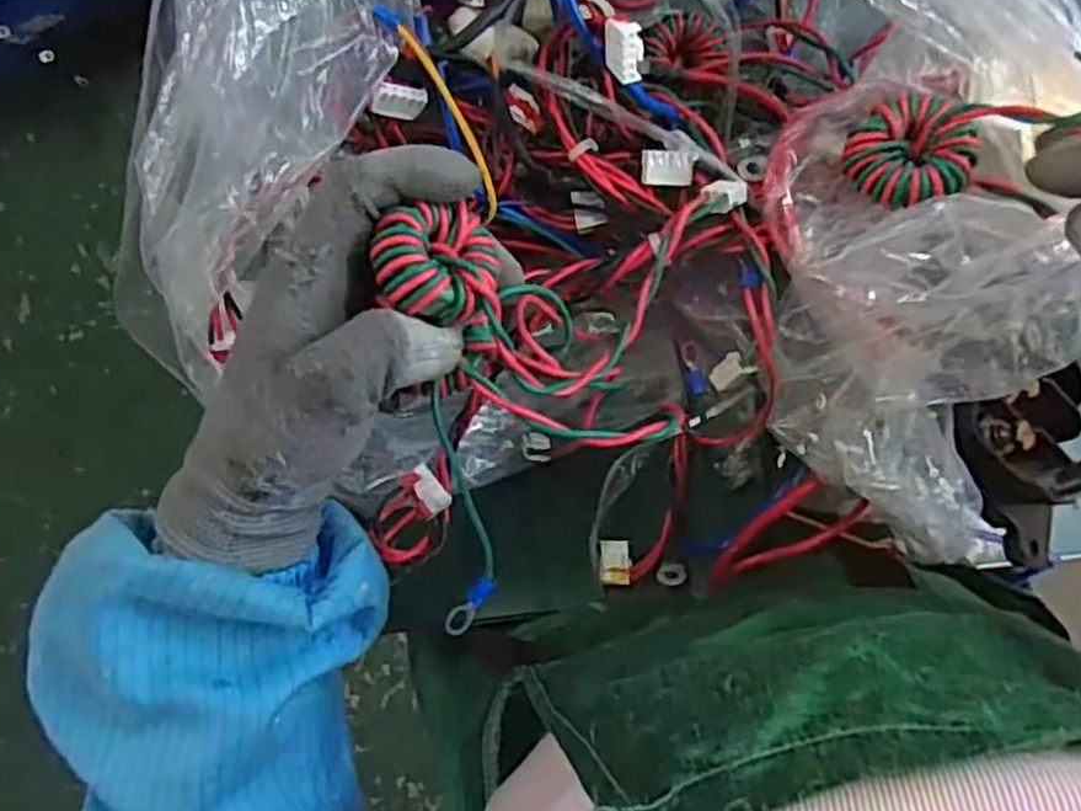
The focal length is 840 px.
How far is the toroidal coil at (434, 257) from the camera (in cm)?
27.2
